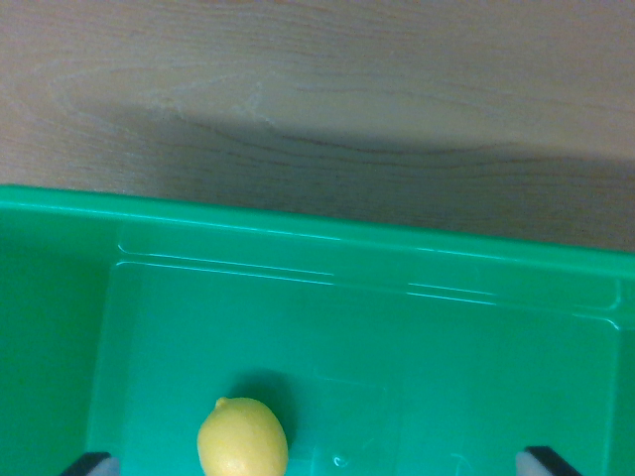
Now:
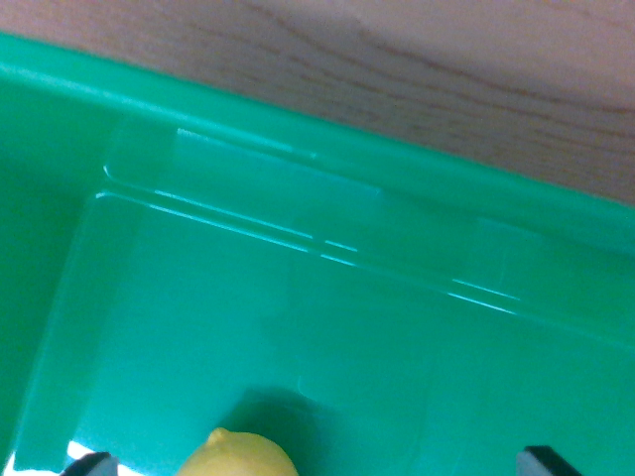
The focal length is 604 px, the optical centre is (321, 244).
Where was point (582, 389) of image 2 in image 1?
[447, 331]
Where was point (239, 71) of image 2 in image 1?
[196, 167]
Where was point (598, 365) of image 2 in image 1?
[454, 314]
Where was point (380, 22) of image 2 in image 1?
[281, 121]
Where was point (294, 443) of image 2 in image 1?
[272, 401]
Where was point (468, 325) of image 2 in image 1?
[369, 304]
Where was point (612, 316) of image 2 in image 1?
[443, 282]
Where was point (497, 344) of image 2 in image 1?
[389, 313]
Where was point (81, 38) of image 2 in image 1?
[88, 163]
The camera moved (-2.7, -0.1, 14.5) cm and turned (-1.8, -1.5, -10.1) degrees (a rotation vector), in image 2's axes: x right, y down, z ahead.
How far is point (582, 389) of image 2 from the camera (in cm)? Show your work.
In image 1: (447, 331)
Lens distortion: small
Corrected for the turn = (447, 331) rotated by (1.8, 1.5, 10.1) degrees = (447, 334)
Parallax in x = 447 - 582 = -135 px
Pixels from centre = 447 - 321 = 126 px
Depth = (focal length × move right - pixels from centre × move ahead) / parallax = (604 × (-2.7) - 126 × 14.5) / (-135) = (-1630.8 - 1827) / (-135) = -3457.8 / (-135) = 25.6 cm
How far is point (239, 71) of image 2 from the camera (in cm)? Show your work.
In image 1: (196, 167)
Lens distortion: small
Corrected for the turn = (196, 167) rotated by (1.8, 1.5, 10.1) degrees = (229, 129)
Parallax in y = 129 - 71 = 58 px
Pixels from centre = 129 - 244 = -115 px
Depth = (focal length × move down - pixels from centre × move ahead) / parallax = (604 × (-0.1) - (-115) × 14.5) / 58 = (-60.4 - (-1667.5)) / 58 = 1607.1 / 58 = 27.7 cm
